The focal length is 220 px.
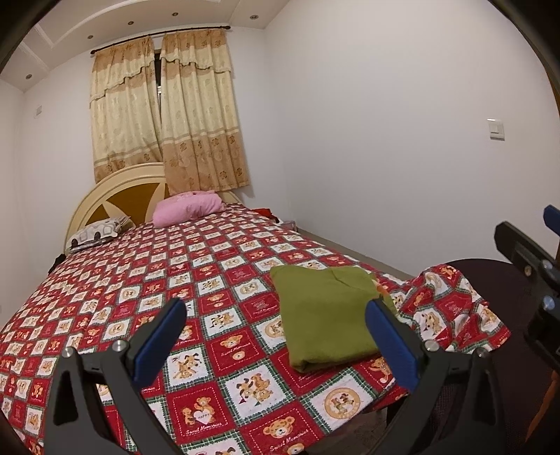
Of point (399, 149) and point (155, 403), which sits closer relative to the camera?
point (155, 403)

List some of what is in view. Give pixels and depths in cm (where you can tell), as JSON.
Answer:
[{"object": "red teddy-bear bedspread", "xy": [175, 280], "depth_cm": 64.2}, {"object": "folded green garment", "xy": [326, 312], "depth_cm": 33.5}, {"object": "patterned pillow", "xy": [95, 233], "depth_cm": 127.2}, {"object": "dark chair seat", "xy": [516, 373]}, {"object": "cream headboard", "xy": [116, 189], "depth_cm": 154.8}, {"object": "pink pillow", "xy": [189, 208], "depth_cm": 144.7}]

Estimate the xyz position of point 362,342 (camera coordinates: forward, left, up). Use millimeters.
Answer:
(280, -136, -157)

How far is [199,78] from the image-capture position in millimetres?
1605

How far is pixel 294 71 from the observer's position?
5.359 ft

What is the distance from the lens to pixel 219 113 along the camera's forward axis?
1787mm

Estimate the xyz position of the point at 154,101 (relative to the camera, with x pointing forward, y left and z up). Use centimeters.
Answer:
(150.1, 113.4, 131.7)

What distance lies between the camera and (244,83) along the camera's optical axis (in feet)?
6.104

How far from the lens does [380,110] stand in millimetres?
1078

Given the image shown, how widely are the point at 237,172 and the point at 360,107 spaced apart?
128.8 cm

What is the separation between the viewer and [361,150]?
1.359 metres

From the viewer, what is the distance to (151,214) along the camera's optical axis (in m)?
1.761

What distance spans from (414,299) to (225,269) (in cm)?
54.3

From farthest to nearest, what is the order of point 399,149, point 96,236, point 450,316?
point 96,236
point 399,149
point 450,316

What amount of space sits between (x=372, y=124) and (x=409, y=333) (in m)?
1.503

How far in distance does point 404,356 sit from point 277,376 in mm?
277

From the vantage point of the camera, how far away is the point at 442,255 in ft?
3.255

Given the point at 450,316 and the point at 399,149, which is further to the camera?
the point at 399,149
